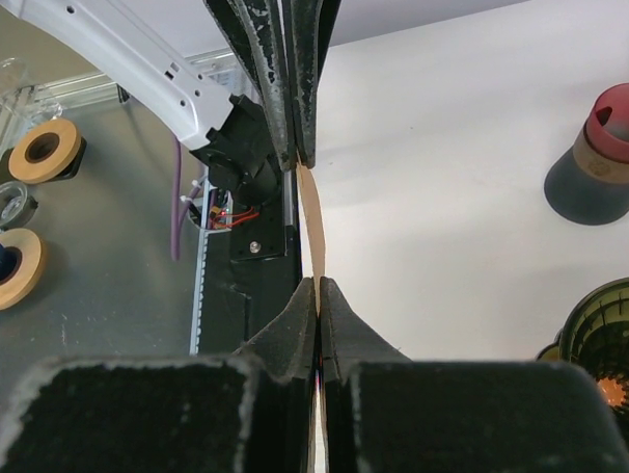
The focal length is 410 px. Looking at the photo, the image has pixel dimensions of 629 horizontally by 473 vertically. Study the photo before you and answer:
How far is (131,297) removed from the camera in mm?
530

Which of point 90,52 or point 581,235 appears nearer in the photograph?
point 90,52

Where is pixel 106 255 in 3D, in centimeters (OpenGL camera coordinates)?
(-29.1, -2.6, -57.0)

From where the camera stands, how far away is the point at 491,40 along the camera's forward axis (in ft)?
1.914

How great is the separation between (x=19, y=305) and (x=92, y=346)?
0.494 feet

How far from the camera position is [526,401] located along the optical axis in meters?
0.031

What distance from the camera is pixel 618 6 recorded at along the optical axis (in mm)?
557

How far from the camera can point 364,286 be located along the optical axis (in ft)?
1.527

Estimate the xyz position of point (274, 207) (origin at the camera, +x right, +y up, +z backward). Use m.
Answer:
(-0.052, 0.038, -0.530)

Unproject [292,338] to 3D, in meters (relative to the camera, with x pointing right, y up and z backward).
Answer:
(-0.005, -0.022, -0.089)

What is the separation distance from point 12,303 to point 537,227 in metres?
0.671

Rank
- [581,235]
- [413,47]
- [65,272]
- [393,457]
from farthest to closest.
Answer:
[413,47] → [65,272] → [581,235] → [393,457]

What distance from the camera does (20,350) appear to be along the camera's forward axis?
53.4 centimetres

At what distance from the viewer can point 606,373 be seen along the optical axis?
266 mm

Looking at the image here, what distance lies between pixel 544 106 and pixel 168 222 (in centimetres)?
52.5

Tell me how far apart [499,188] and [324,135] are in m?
0.245

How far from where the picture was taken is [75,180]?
650mm

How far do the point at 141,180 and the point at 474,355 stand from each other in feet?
1.695

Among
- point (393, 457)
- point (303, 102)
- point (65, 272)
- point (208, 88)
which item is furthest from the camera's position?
point (65, 272)

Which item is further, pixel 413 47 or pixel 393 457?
pixel 413 47

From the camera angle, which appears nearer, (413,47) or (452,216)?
(452,216)

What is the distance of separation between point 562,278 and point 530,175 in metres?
0.131

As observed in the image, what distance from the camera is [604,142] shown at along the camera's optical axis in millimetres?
349
